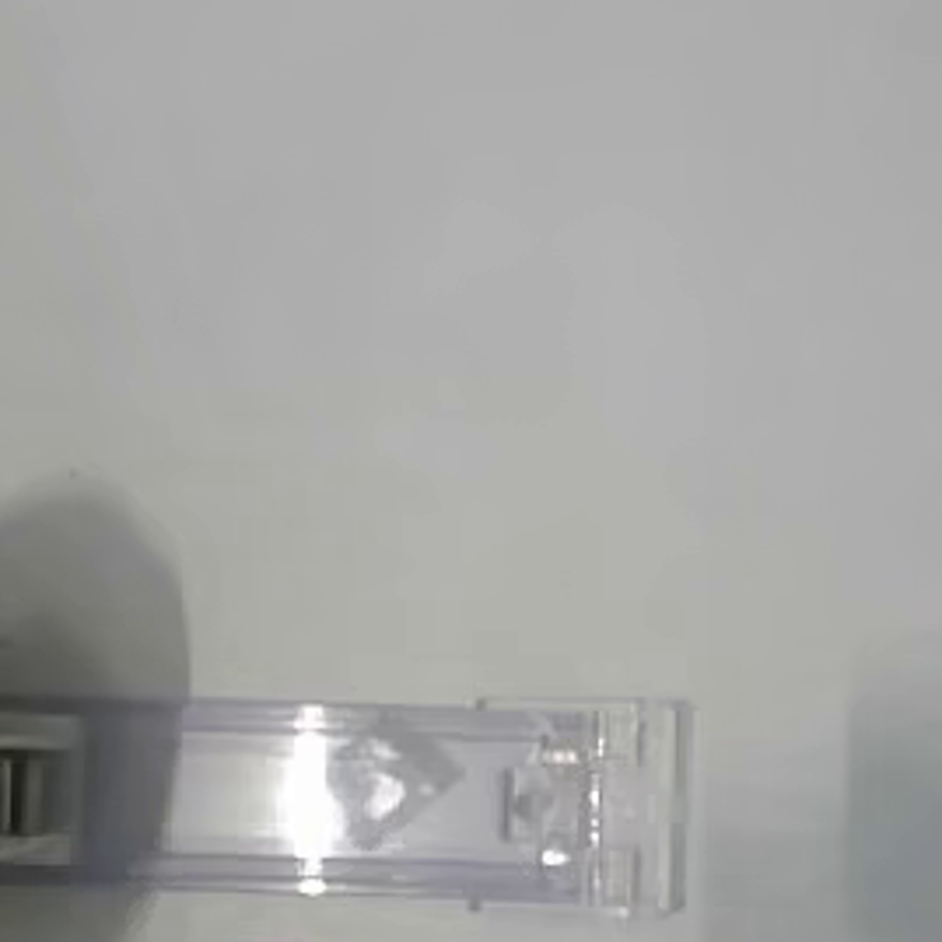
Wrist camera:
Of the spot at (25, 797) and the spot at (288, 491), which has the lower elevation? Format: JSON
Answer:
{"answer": "spot at (288, 491)"}
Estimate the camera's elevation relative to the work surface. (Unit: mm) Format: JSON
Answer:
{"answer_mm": 304}
